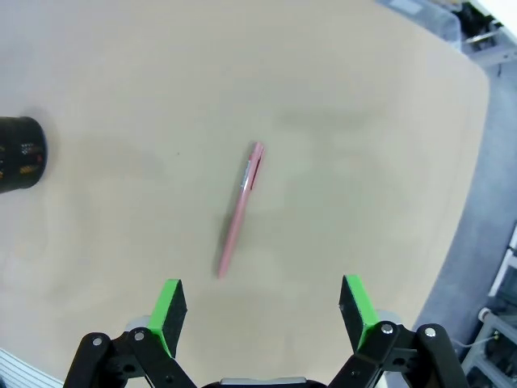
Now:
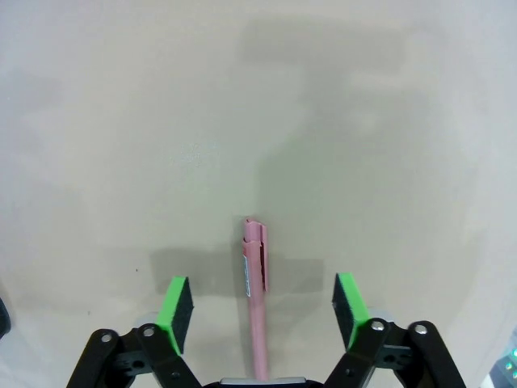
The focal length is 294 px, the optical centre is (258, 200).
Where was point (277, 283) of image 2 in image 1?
[261, 187]
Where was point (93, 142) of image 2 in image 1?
[193, 74]
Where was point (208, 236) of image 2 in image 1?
[234, 144]
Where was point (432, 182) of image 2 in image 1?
[361, 160]
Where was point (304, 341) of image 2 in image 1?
[262, 239]
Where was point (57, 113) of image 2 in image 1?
[178, 51]
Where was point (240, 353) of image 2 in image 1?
[218, 236]
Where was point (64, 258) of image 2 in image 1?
[134, 132]
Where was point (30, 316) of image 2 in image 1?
[69, 172]
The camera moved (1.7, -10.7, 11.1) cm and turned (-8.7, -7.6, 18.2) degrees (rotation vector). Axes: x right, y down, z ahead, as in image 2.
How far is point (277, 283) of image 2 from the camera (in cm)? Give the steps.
In image 1: (261, 187)
Lens distortion: small
Corrected for the turn = (261, 187) rotated by (8.7, 7.6, -18.2) degrees = (289, 135)
Parallax in y = 135 - 283 = -148 px
Pixels from centre = 135 - 200 = -65 px
Depth = (focal length * move down - pixels from centre * move ahead) / parallax = (294 * (-10.7) - (-65) * 11.1) / (-148) = (-3145.8 - (-721.5)) / (-148) = -2424.3 / (-148) = 16.4 cm
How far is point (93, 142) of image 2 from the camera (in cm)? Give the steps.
In image 1: (193, 74)
Lens distortion: too large to triangulate
Depth: about 13.4 cm
